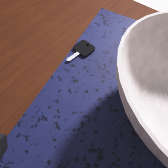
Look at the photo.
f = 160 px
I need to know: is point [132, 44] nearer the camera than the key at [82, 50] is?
yes
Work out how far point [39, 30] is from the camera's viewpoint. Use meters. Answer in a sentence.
In camera coordinates, point [39, 30] has a depth of 0.223 meters.
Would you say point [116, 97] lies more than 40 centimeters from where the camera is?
no
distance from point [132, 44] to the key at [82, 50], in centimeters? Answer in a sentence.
Measured point to point, point [132, 44] and the key at [82, 50] are 6.7 centimeters apart.
